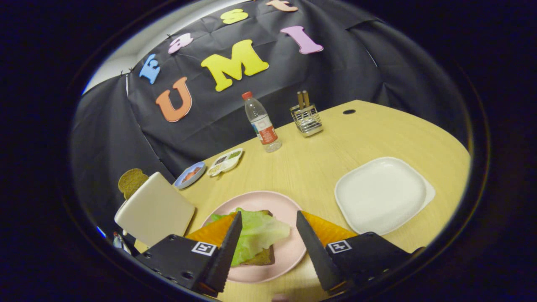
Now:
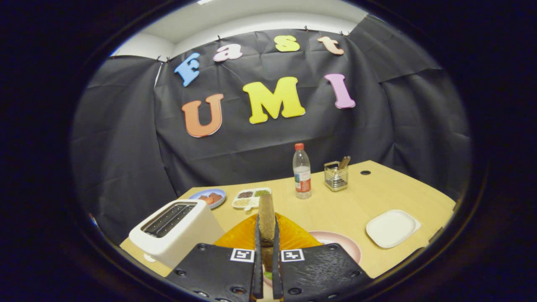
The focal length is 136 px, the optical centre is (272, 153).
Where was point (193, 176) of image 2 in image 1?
[184, 158]
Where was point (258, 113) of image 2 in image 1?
[221, 80]
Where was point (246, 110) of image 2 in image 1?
[210, 82]
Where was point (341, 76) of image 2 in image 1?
[299, 27]
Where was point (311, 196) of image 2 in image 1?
[281, 147]
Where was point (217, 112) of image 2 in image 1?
[186, 93]
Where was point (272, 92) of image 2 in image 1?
[230, 58]
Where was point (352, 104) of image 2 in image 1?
[319, 48]
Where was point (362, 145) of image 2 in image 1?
[346, 86]
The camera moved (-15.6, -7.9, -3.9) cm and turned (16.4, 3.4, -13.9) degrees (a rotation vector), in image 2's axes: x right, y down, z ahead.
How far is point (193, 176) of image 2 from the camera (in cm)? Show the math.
Match in image 1: (184, 158)
Lens distortion: too large to triangulate
Depth by eye ≈ 84.5 cm
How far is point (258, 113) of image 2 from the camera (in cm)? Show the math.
Match in image 1: (221, 80)
Lens distortion: too large to triangulate
Depth by eye ≈ 81.0 cm
